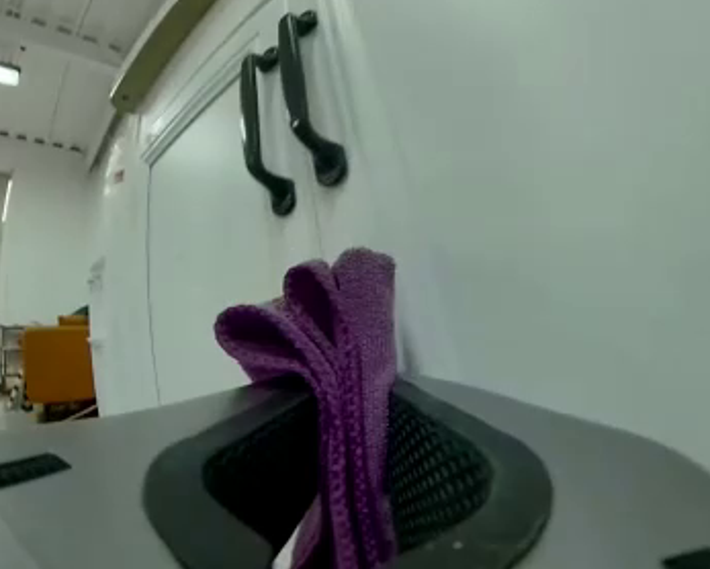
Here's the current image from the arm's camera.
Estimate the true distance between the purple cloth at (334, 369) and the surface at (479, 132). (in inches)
3.8
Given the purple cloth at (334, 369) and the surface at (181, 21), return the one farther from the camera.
surface at (181, 21)
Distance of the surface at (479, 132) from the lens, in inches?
4.0
